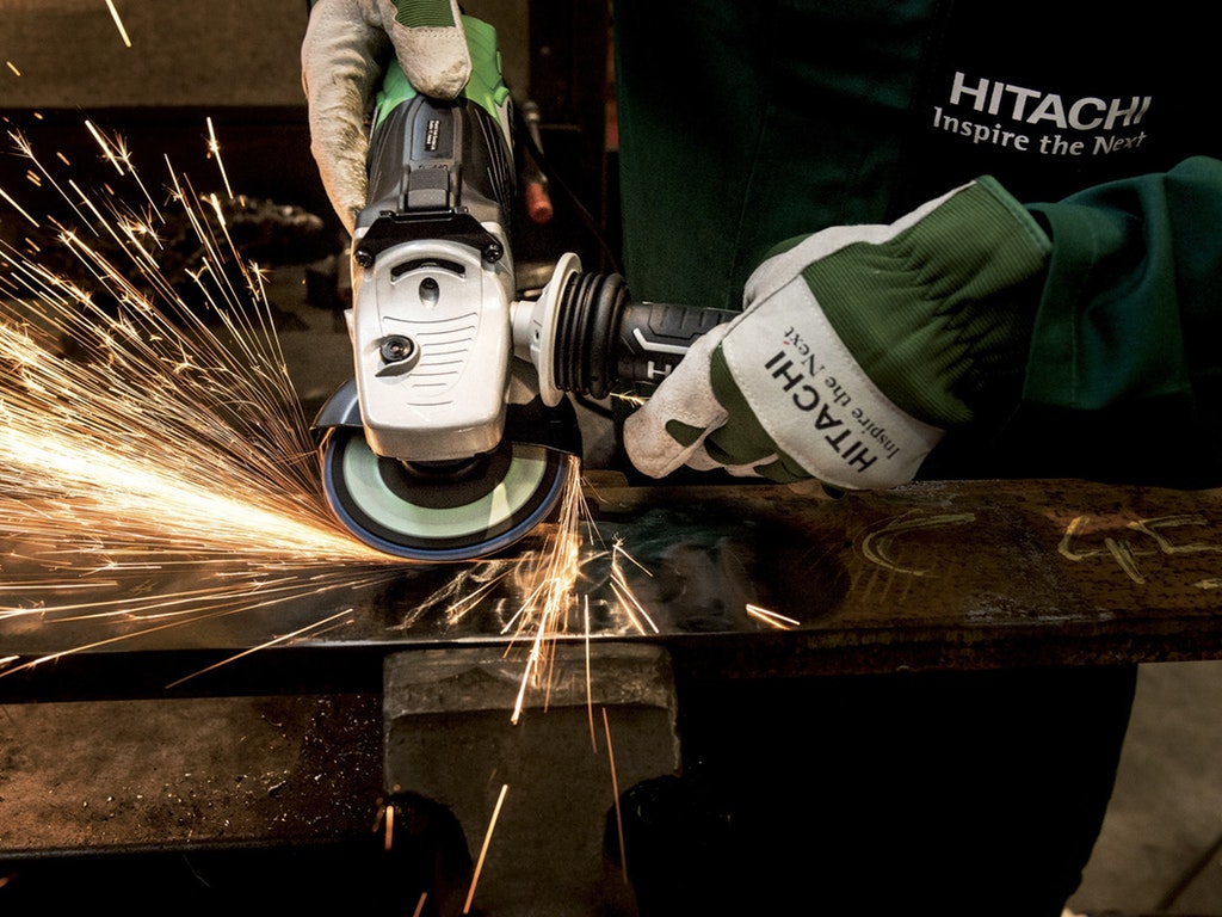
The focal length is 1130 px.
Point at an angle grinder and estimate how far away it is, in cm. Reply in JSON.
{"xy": [468, 337], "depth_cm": 52.6}
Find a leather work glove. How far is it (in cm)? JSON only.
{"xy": [856, 350], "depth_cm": 49.0}
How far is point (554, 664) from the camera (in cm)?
52.1
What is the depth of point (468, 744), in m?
0.508
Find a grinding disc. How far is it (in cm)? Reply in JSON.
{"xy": [440, 498], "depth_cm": 58.7}
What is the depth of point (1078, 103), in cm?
58.0
